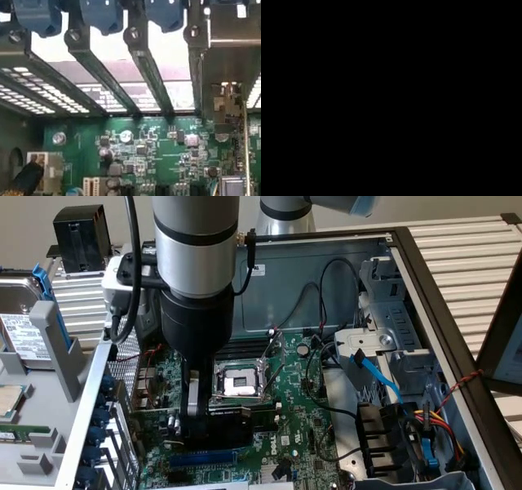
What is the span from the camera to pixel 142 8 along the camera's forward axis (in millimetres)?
132

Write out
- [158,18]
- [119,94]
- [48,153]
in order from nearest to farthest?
[158,18], [119,94], [48,153]

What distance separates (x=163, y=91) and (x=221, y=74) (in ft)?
0.138

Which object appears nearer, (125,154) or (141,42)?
(141,42)

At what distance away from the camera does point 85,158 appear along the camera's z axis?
0.239m

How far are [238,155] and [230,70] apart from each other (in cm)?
8.8

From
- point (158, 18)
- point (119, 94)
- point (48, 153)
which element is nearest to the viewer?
point (158, 18)

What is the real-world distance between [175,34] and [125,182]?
4.89 inches

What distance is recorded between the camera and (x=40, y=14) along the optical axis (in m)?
0.130

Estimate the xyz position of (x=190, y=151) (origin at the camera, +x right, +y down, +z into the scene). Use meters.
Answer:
(0.036, 0.032, 0.229)

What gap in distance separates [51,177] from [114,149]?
1.55 inches

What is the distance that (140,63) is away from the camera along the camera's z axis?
14.9 centimetres

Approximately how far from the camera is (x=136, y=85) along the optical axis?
0.190 metres

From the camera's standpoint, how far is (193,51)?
0.134m

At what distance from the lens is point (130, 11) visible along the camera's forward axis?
0.134 m

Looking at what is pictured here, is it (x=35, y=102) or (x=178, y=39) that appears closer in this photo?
(x=178, y=39)

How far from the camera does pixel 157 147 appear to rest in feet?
0.764

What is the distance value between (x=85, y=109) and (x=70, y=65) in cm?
6.9

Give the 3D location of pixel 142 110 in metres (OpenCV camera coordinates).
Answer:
(0.008, 0.007, 0.230)

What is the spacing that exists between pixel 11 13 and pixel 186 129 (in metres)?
0.125

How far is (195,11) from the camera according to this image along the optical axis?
0.429 ft

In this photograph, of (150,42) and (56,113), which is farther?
(56,113)

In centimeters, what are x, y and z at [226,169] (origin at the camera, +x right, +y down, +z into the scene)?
(5.7, 4.3, 22.2)
